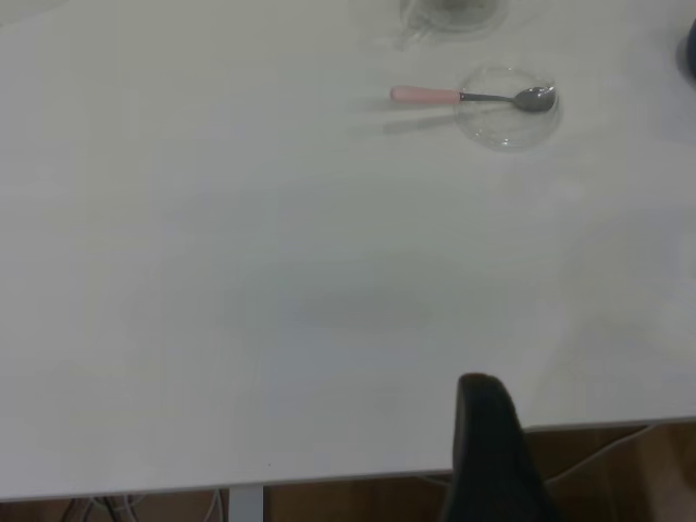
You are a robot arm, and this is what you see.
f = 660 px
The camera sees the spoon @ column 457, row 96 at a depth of 22 inches.
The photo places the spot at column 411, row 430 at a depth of 18 inches.
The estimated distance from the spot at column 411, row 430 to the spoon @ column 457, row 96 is 11 inches.
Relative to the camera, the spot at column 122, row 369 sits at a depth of 19 inches.
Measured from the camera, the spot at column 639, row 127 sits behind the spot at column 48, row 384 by 3 inches.
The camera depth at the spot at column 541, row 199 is 21 inches.
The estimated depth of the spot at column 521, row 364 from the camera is 19 inches.
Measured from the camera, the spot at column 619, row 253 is 20 inches away.
